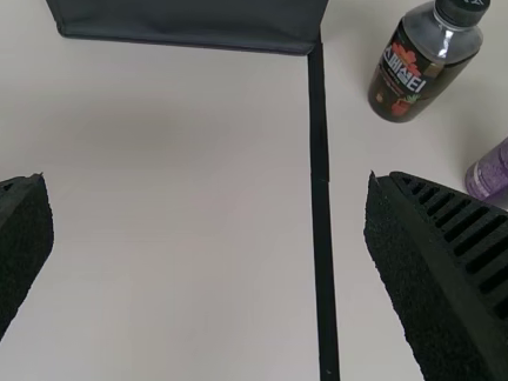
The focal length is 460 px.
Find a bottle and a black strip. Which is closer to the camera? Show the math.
Bottle: pixel (438, 37), depth ≈ 40.1 cm
Black strip: pixel (318, 111), depth ≈ 51.1 cm
Compare the depths: 40.1 < 51.1
Closer: bottle
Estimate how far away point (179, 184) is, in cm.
46.3
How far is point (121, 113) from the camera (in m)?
0.492
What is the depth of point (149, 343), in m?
0.398
